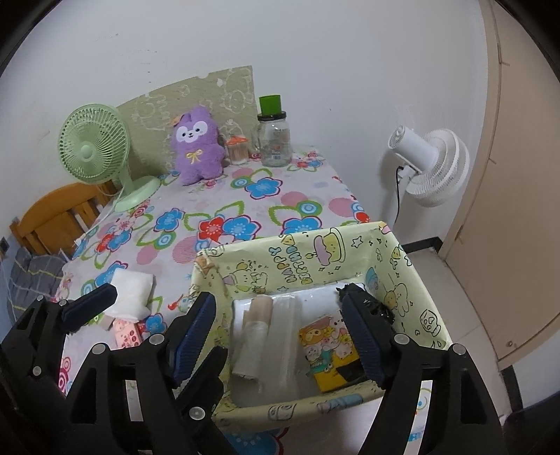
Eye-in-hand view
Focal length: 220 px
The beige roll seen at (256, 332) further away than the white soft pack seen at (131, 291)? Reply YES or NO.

NO.

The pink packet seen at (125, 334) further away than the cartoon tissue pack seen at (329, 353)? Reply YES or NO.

YES.

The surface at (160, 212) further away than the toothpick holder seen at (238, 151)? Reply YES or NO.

NO.

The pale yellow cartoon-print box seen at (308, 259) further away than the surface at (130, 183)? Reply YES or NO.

NO.

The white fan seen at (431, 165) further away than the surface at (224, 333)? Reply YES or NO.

YES.

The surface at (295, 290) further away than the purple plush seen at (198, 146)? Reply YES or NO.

NO.

